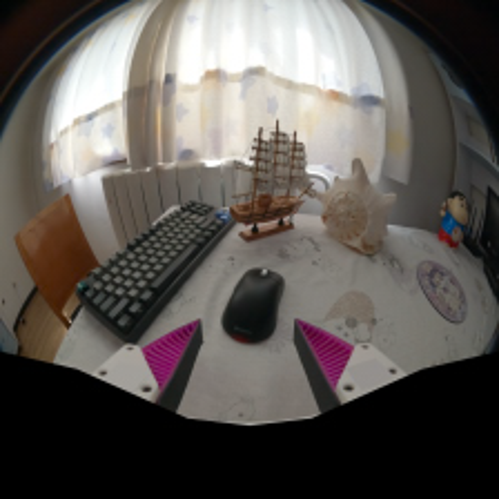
Side to side, the width of the mouse is about 5.9 centimetres.
From the lens, the black keyboard seen at column 128, row 292 is about 21.7 centimetres away.
